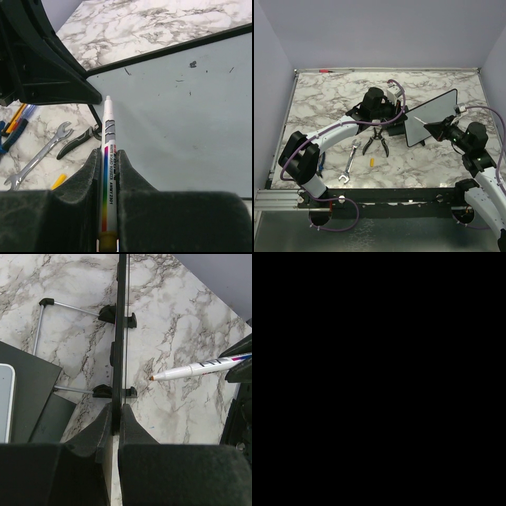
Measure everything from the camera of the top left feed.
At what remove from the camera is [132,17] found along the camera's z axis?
1.995 ft

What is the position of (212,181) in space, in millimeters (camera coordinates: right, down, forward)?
(107, 69, 255)

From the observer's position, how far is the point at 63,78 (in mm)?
203

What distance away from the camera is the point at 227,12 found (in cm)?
45.6

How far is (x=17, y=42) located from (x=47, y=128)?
368 mm

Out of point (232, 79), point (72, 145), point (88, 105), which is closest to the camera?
point (232, 79)

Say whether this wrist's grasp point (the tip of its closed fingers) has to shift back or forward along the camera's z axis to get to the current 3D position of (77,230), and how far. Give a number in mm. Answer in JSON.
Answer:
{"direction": "back", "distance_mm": 92}

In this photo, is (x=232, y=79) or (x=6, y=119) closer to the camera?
(x=232, y=79)

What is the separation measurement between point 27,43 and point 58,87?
0.050 m

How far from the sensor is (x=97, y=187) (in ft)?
0.309

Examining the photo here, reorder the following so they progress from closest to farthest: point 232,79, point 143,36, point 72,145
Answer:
point 232,79 → point 72,145 → point 143,36

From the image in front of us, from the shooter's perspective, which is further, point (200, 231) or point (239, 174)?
point (239, 174)

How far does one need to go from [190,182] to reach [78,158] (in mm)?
248

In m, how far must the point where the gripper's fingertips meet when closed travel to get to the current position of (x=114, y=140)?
0.011

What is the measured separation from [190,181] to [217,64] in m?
0.157

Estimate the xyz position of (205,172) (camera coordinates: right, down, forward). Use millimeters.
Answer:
(95, 55, 246)

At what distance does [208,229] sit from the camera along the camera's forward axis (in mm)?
32

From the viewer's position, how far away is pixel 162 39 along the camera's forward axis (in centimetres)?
50.3

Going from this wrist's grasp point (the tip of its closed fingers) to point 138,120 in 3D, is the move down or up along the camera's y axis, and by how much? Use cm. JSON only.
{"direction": "up", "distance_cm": 2.6}

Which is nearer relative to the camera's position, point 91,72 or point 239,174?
point 91,72

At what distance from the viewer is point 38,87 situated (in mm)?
214

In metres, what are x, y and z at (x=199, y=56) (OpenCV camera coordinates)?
(0.057, -0.054, 0.161)

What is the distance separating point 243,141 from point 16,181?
0.475 metres

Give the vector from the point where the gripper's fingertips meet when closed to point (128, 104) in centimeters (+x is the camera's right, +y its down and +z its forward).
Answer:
(1.2, -4.2, 5.8)

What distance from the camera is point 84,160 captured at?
424mm

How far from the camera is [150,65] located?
176 mm

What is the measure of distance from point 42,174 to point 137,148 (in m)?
0.305
